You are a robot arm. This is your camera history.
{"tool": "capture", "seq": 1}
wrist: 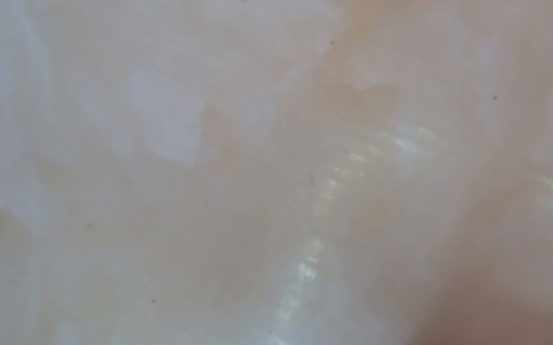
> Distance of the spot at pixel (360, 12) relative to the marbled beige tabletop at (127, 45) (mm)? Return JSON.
{"value_mm": 51}
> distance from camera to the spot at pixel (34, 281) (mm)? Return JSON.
{"value_mm": 131}
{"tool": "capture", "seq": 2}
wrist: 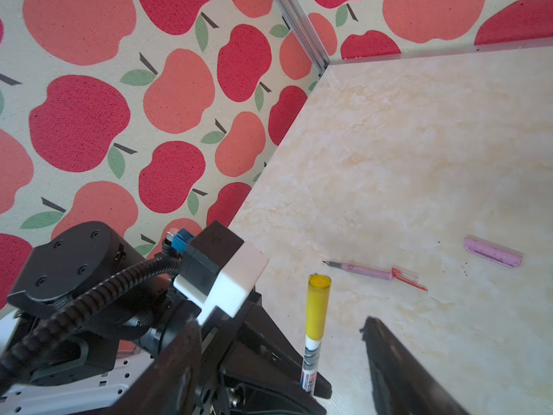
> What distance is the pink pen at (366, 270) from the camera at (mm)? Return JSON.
{"value_mm": 391}
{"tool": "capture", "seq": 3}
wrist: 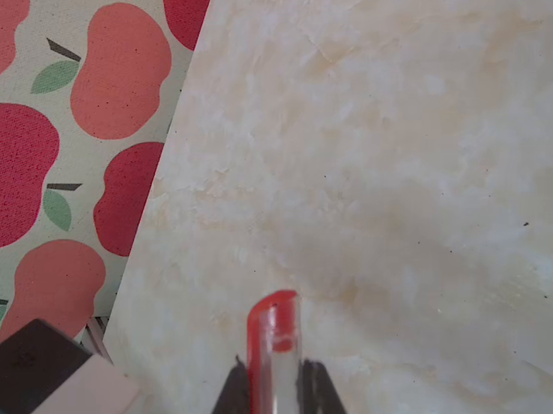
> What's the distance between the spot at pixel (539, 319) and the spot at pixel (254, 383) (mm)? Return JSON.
{"value_mm": 214}
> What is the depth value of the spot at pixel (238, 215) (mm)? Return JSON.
{"value_mm": 449}
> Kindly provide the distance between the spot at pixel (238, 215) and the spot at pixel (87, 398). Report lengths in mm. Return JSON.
{"value_mm": 327}
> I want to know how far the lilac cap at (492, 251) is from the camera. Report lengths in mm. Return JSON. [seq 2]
{"value_mm": 295}
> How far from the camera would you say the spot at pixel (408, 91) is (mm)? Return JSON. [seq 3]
{"value_mm": 316}
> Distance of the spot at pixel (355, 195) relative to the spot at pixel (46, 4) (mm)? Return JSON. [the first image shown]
{"value_mm": 77}
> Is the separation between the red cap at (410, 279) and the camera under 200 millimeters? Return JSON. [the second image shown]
{"value": false}
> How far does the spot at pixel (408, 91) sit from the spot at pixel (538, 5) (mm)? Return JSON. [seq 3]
{"value_mm": 99}
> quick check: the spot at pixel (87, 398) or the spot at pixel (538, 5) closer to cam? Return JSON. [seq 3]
{"value": "spot at pixel (87, 398)"}
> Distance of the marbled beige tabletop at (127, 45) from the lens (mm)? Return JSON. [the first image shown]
{"value_mm": 114}
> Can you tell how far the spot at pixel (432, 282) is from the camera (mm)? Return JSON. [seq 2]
{"value_mm": 332}
